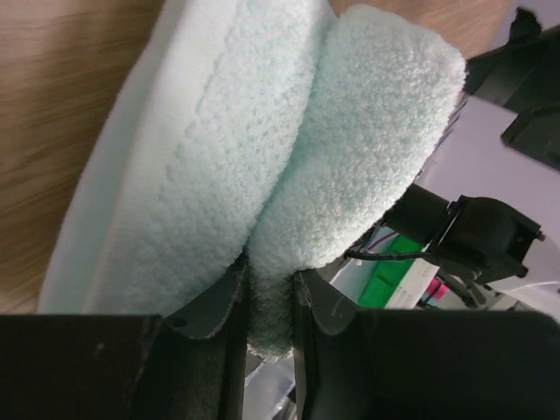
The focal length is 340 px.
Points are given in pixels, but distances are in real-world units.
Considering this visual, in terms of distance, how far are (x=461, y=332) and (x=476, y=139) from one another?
2.291 ft

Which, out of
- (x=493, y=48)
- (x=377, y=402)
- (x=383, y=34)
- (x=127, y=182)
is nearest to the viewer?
(x=377, y=402)

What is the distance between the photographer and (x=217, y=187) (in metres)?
0.096

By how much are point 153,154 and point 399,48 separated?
0.253 feet

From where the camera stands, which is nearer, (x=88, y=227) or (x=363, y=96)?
(x=88, y=227)

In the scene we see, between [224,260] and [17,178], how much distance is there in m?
0.058

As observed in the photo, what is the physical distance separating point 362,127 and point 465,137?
625 mm

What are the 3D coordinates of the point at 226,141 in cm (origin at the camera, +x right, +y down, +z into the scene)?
(-1.5, -1.9, 9.2)

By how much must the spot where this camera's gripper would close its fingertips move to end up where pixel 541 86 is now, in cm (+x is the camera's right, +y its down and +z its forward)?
(13.2, -8.0, 1.8)

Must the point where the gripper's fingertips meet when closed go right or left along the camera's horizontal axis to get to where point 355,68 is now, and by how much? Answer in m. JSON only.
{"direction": "right", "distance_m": 0.026}

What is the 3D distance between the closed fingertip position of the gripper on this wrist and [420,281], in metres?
0.516

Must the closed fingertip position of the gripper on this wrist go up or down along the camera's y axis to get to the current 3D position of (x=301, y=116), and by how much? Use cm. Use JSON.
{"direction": "up", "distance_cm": 4.9}

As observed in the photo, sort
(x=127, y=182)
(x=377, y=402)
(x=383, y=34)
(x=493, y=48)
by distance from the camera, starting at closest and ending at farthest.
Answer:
(x=377, y=402)
(x=127, y=182)
(x=383, y=34)
(x=493, y=48)

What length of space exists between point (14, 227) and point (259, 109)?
0.217ft

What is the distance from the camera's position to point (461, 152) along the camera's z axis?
0.652 meters

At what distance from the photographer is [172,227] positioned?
8.9 centimetres

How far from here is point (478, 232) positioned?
1.148 ft

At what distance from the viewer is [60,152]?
0.249ft

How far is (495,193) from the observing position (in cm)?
64.9

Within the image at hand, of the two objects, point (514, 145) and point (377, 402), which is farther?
point (514, 145)

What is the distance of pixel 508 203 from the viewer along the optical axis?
0.641 meters

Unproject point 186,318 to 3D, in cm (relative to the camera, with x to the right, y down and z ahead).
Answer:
(-2.1, 2.4, 7.6)

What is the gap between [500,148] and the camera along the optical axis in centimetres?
60.7

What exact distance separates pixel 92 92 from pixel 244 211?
5.3 cm

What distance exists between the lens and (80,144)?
3.11 inches

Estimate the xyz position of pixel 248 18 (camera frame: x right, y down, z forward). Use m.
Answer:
(-0.008, -0.046, 0.082)

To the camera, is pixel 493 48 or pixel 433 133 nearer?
pixel 433 133
